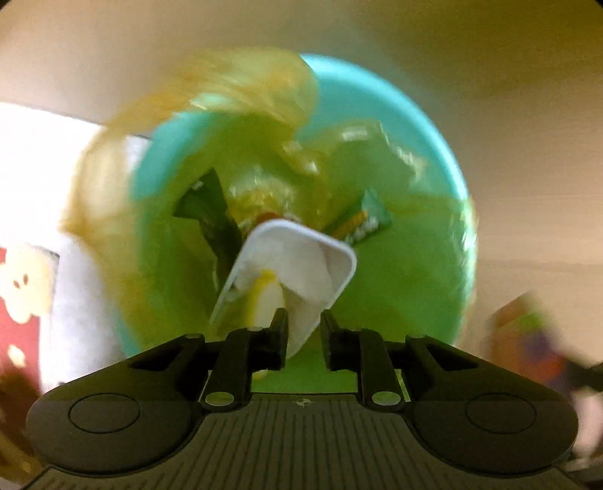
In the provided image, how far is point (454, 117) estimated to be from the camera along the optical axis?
0.204m

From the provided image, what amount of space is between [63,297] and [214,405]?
0.711ft

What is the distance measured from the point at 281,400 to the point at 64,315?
0.750 ft

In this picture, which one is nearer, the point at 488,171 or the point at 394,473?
the point at 394,473

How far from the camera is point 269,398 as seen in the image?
2.39 inches

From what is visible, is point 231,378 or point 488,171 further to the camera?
point 488,171

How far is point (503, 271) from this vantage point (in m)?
0.369

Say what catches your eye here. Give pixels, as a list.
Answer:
- teal bin [422,124]
- yellow-rimmed scrubber [270,298]
- white tray [301,259]

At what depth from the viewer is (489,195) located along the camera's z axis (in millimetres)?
278

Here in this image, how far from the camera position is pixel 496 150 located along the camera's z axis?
217 mm

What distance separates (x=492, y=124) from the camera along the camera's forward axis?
0.191m

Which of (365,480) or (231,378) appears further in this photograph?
(231,378)

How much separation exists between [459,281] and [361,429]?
0.832ft

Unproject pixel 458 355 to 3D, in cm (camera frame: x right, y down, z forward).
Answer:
(5.0, 3.4, 7.6)

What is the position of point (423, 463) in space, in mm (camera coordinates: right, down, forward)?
(23, 41, 38)

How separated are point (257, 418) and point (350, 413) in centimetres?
2.0

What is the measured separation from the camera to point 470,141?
222 millimetres

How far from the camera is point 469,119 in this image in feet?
0.649
